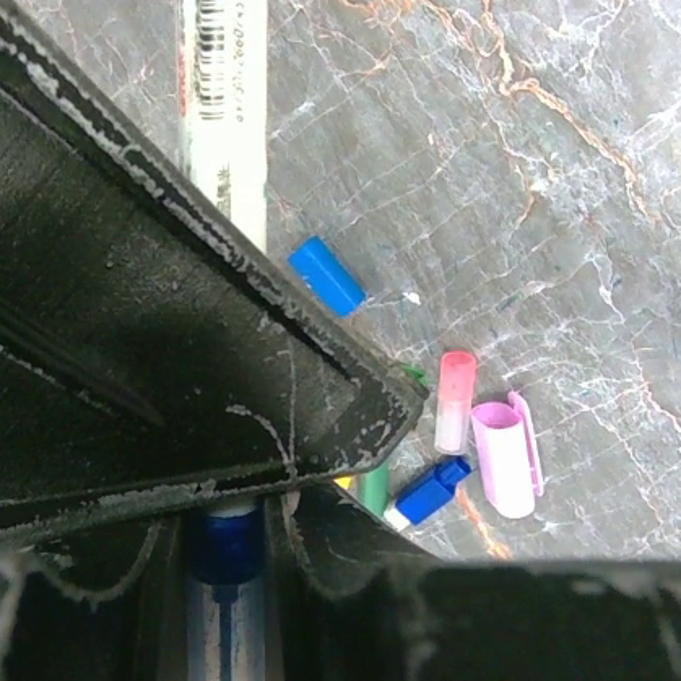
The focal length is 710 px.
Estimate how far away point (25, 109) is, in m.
0.068
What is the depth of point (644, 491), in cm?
25.9
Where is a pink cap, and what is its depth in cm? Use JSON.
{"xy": [457, 360], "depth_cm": 26.2}
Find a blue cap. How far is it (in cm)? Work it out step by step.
Location: (314, 262)
Edge pixels: (301, 247), (354, 309)
Size in pixels = √((354 - 301)² + (309 - 247)²) = 82 px
Physical size ≈ 3.0 cm
Depth = focal length × physical size / size in pixels = 710 × 3.0 / 82 = 26.0 cm
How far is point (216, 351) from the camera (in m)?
0.086
